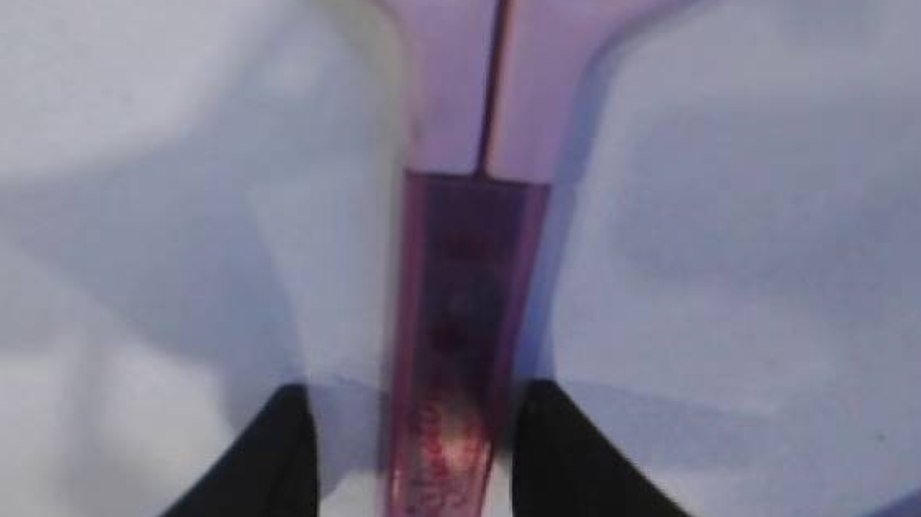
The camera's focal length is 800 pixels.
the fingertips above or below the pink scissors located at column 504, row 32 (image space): below
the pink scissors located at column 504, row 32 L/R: right
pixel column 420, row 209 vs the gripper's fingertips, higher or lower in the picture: higher
